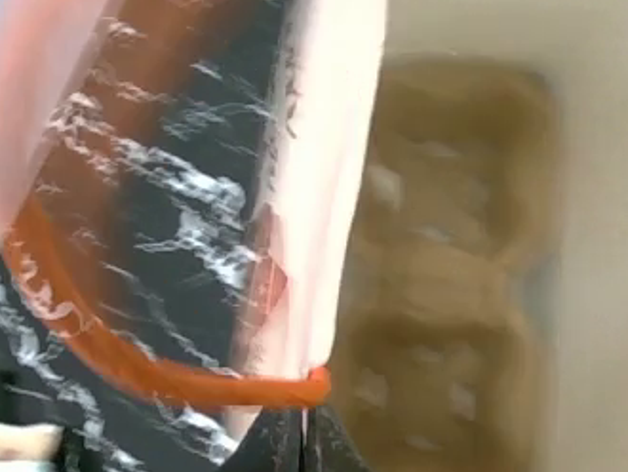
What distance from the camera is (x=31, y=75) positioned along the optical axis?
602 mm

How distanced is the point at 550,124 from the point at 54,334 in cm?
39.4

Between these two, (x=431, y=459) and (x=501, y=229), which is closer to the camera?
(x=431, y=459)

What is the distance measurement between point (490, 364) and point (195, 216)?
0.247 metres

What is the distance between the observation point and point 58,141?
2.024 ft

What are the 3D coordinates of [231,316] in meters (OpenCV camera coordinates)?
(-0.054, 0.053, 0.480)

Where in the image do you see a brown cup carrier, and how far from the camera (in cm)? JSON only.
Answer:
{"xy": [440, 335], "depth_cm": 35.7}

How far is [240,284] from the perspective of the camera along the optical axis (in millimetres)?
482

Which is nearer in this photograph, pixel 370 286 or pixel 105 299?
pixel 370 286

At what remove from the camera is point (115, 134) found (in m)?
0.580

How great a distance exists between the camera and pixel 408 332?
0.360 metres

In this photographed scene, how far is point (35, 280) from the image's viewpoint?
599 millimetres

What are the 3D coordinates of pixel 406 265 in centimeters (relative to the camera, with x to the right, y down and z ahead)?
(4.6, 1.5, 36.8)

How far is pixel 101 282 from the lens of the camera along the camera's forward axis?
0.554m

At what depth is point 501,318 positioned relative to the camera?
351 mm

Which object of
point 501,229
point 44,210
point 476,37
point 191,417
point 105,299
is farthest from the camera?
point 44,210

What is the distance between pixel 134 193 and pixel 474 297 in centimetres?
29.4

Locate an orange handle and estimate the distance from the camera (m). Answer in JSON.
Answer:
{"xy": [136, 356], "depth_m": 0.521}

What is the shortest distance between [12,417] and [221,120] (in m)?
0.290
